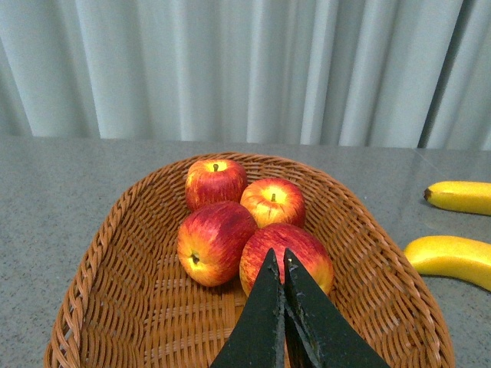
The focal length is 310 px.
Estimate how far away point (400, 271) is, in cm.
21.8
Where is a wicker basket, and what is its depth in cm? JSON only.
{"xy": [133, 310], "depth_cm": 23.8}
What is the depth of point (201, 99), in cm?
59.5
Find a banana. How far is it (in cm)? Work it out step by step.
Pixel: (457, 257)
Edge pixels: (446, 276), (456, 236)
Size in pixels = sqrt((456 - 446)^2 + (276 - 236)^2) = 41 px
Physical size: about 4.1 cm
Distance = focal length * physical size / size in pixels = 310 * 4.1 / 41 = 31.0 cm
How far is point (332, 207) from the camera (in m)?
0.321
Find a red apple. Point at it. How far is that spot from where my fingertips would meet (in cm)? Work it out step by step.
Where the fingertips would meet: at (272, 253), depth: about 10.2 cm
Red apple: at (273, 199), depth: about 29.4 cm
Ahead = object depth - fingertip depth = 29.4 - 10.2 = 19.2 cm
Right of the fingertips: about 1.8 cm
Down from the fingertips: about -1.1 cm
Distance = sqrt(ahead^2 + right^2 + down^2) = sqrt(19.2^2 + 1.8^2 + (-1.1)^2) = 19.3 cm
